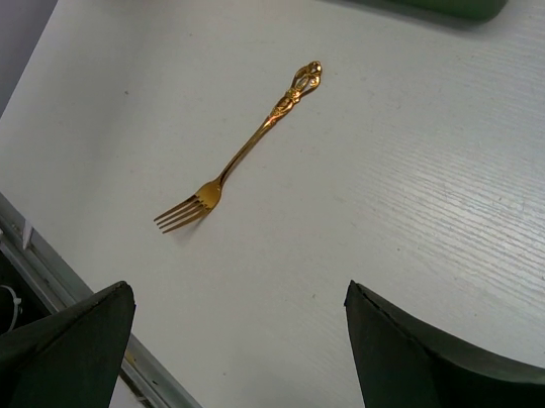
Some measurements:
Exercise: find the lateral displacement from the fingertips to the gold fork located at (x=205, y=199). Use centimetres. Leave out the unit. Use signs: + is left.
4.2
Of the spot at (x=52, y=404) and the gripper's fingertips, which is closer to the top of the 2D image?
the gripper's fingertips
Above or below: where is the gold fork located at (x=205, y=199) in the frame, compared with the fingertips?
above
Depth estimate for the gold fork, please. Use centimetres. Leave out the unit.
37.3
